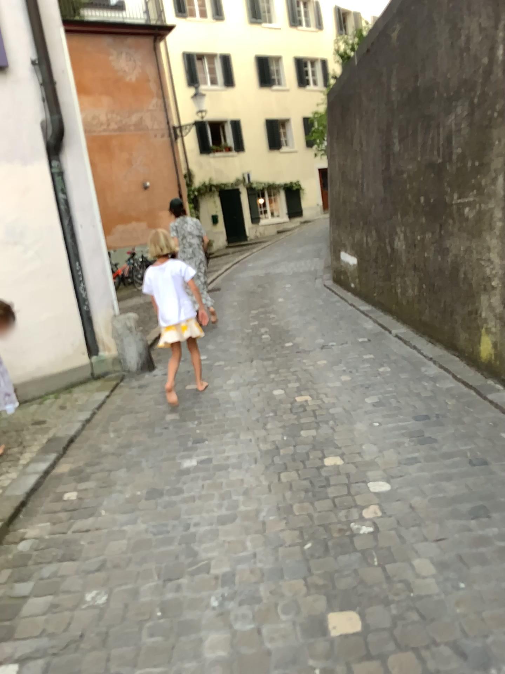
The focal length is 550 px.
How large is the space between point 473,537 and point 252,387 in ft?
7.46

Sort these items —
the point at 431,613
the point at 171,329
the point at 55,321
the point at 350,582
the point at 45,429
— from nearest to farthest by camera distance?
the point at 431,613 → the point at 350,582 → the point at 45,429 → the point at 171,329 → the point at 55,321

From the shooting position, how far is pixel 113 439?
3.54 meters

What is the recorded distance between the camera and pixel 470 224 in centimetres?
392

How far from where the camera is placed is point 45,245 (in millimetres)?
4570

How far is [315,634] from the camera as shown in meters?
1.82

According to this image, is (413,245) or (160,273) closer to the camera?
(160,273)

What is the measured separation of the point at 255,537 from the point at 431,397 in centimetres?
179

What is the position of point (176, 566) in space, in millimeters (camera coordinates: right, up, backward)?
(-314, -938, -2244)

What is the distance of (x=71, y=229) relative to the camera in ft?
15.9

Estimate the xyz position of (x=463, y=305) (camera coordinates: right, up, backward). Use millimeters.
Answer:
(1546, 218, -4074)

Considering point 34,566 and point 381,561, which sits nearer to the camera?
point 381,561

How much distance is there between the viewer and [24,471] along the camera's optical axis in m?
3.16

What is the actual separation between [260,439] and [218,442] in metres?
0.26

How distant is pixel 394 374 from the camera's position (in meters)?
4.18

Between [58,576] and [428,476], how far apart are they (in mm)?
1728

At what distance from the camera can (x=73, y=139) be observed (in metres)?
4.81

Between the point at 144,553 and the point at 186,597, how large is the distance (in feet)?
1.20

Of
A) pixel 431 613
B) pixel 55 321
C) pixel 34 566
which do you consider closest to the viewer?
pixel 431 613

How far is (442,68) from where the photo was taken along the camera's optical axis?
4195 millimetres

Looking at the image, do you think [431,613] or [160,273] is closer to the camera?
[431,613]

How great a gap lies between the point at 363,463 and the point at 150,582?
125cm

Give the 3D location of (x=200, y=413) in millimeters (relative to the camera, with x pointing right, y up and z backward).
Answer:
(-374, -546, -3848)
